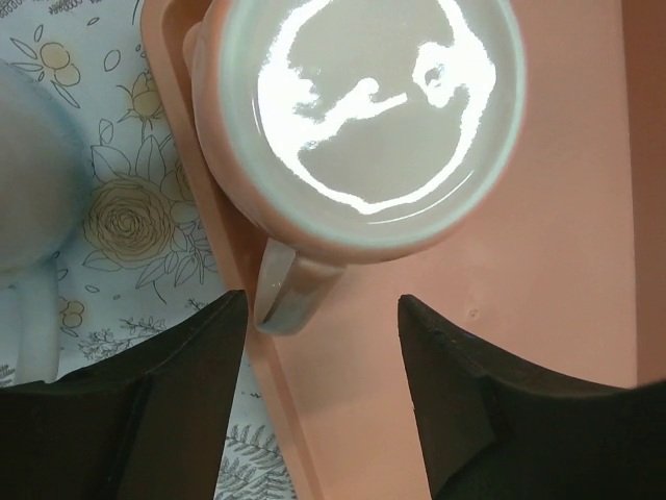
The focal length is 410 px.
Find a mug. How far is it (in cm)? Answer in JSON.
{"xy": [359, 122], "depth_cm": 8.8}
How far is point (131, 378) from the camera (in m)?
0.073
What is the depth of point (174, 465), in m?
0.080
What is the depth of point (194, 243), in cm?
19.2
